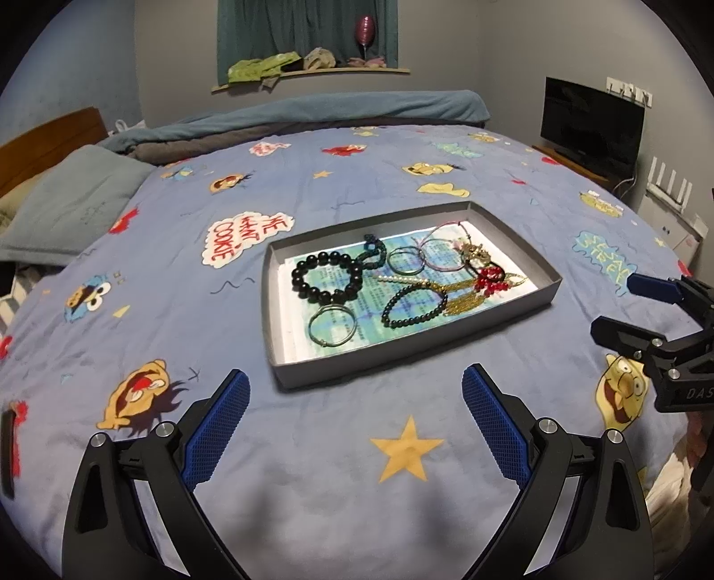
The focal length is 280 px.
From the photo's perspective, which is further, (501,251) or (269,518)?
(501,251)

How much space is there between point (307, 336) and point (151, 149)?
3.895ft

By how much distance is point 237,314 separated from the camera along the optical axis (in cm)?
27.9

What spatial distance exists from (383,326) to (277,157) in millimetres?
685

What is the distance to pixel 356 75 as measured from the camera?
1.704 metres

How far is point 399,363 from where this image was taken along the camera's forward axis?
0.726 feet

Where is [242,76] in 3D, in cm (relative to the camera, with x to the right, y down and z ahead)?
(-85.3, -163.0, 143.7)

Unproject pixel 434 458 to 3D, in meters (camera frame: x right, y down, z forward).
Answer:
(0.055, 0.117, 0.168)

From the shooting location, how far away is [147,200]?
56.5 cm

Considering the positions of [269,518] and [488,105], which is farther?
[488,105]

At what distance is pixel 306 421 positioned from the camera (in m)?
0.189

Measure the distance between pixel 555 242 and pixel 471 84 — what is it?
2541 millimetres

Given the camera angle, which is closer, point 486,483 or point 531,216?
point 486,483

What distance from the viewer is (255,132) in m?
0.920

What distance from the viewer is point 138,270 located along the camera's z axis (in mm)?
343

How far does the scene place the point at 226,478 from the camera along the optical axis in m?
0.149

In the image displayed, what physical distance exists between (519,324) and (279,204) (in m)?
0.432

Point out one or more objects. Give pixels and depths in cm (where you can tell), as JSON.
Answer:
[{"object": "shallow grey tray", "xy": [393, 355], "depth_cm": 21.6}, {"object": "black TV", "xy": [591, 125]}, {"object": "small-bead black bracelet", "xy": [413, 306]}, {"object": "gold chain", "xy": [467, 304]}, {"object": "white router", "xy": [670, 188]}, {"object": "chunky black bead bracelet", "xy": [326, 282]}]
